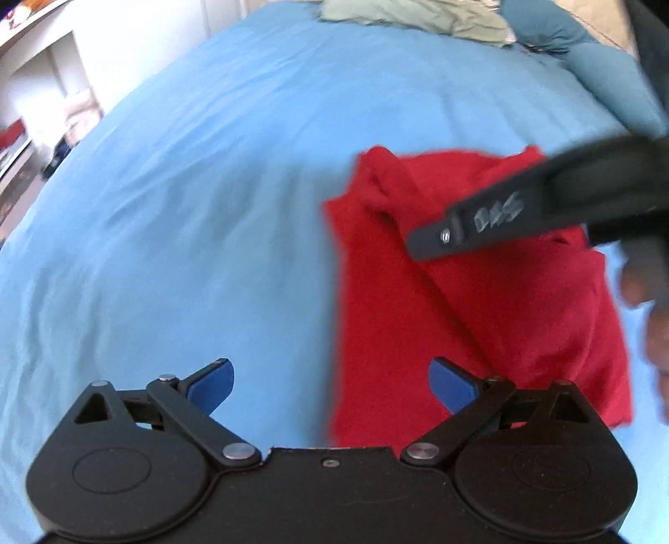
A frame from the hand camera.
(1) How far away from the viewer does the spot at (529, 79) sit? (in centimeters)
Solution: approx. 50.8 centimeters
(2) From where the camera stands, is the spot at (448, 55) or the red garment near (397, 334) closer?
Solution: the red garment near (397, 334)
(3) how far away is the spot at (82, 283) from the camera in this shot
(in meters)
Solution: approx. 0.205 meters
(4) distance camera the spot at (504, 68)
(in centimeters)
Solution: approx. 53.0 centimeters
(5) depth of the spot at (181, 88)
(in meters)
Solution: approx. 0.394 meters
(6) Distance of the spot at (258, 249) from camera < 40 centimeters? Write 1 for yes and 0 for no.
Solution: 1
